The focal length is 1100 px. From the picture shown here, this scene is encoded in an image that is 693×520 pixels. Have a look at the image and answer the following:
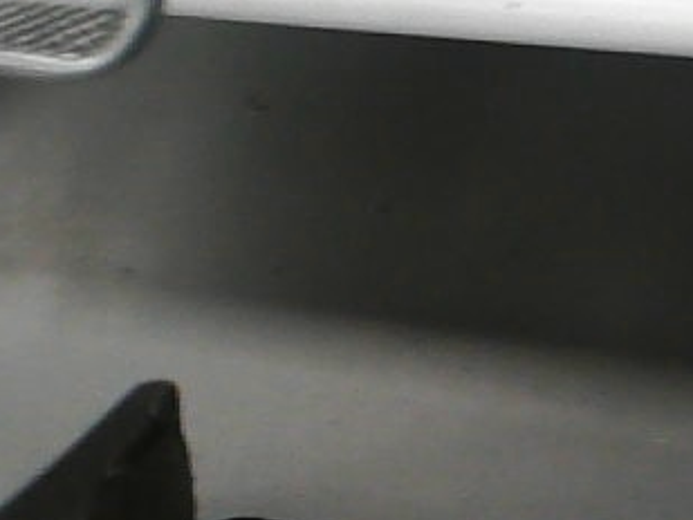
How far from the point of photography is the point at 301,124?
1199mm

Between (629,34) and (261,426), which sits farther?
(261,426)

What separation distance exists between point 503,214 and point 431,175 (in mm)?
87

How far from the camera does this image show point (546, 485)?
1060 mm

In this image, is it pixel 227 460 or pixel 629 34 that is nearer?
pixel 629 34

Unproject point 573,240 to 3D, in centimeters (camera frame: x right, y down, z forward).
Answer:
(22.3, -1.8, 108.0)

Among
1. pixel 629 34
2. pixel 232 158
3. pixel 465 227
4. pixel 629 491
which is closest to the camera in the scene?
pixel 629 34

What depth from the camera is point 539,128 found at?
110.2cm

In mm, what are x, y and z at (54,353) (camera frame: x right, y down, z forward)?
(-316, 99, 1261)

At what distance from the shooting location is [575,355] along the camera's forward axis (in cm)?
106.6

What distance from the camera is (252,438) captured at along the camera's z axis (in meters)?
1.17

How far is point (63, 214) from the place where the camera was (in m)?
1.29

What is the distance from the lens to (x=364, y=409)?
1131 millimetres

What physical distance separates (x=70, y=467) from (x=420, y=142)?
1.06 meters

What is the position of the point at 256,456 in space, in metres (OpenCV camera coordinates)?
(-0.089, 0.197, 1.161)

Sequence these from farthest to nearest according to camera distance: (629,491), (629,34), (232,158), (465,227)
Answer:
1. (232,158)
2. (465,227)
3. (629,491)
4. (629,34)

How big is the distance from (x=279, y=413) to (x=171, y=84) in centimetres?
39.4

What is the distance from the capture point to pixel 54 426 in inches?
48.97

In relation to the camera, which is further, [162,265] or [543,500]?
[162,265]

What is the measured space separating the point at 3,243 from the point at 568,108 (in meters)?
0.66

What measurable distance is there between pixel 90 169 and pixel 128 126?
6.5cm

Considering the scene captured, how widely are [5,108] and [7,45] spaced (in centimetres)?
112.6

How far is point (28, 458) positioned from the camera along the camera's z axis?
1.25 m
